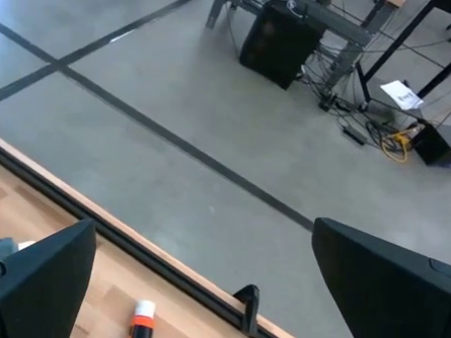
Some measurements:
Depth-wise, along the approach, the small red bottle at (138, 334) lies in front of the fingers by 243 mm.
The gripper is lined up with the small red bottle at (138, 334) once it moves 70 mm left and 295 mm down.
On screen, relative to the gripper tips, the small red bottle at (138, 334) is lower.
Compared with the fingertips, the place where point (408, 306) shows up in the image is lower.
